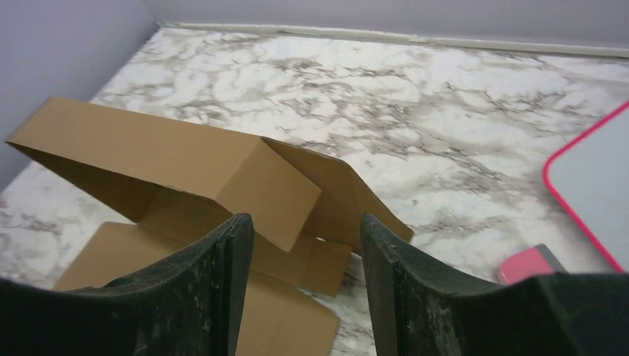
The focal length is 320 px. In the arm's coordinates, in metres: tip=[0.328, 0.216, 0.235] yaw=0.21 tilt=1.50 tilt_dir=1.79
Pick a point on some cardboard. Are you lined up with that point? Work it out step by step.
Cardboard: at (177, 173)
Going straight down, the gripper lands at: (355, 323)
Error right in the image ≈ -0.098 m
Error up in the image ≈ 0.062 m
Image right, in the arm's axes = (cos(yaw), sin(yaw)) = (cos(0.21), sin(0.21)) = (0.978, 0.208)
Image up, in the arm's axes = (-sin(yaw), cos(yaw)) = (-0.208, 0.978)
Move = error right × image right + error up × image up = -0.098 × (0.978, 0.208) + 0.062 × (-0.208, 0.978) = (-0.109, 0.040) m
New position = tip + move = (0.328, 0.216) + (-0.109, 0.040) = (0.219, 0.256) m
Distance to move = √((-0.109)² + 0.040²) = 0.116 m
Lined up (within 0.02 m)? 0.116 ≥ 0.02, so no
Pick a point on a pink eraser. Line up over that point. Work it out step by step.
Pink eraser: at (533, 262)
Going straight down, the gripper lands at: (355, 323)
Error right in the image ≈ 0.173 m
Error up in the image ≈ 0.040 m
Image right, in the arm's axes = (cos(yaw), sin(yaw)) = (cos(0.21), sin(0.21)) = (0.978, 0.208)
Image up, in the arm's axes = (-sin(yaw), cos(yaw)) = (-0.208, 0.978)
Move = error right × image right + error up × image up = 0.173 × (0.978, 0.208) + 0.040 × (-0.208, 0.978) = (0.161, 0.075) m
New position = tip + move = (0.328, 0.216) + (0.161, 0.075) = (0.489, 0.291) m
Distance to move = √(0.161² + 0.075²) = 0.178 m
Lined up before the move (within 0.02 m)? 0.178 ≥ 0.02, so no
